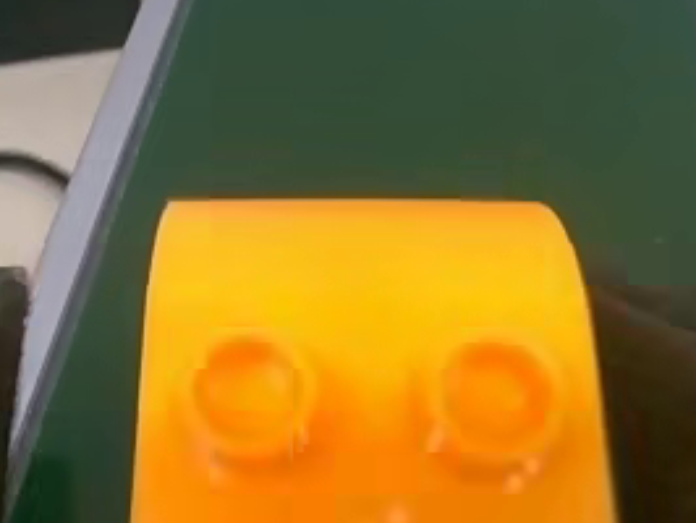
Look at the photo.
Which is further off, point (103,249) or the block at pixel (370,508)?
point (103,249)
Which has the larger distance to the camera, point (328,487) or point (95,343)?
point (95,343)
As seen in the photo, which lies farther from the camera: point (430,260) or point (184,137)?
point (184,137)
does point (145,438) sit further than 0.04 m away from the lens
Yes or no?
yes
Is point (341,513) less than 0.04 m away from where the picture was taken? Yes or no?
no
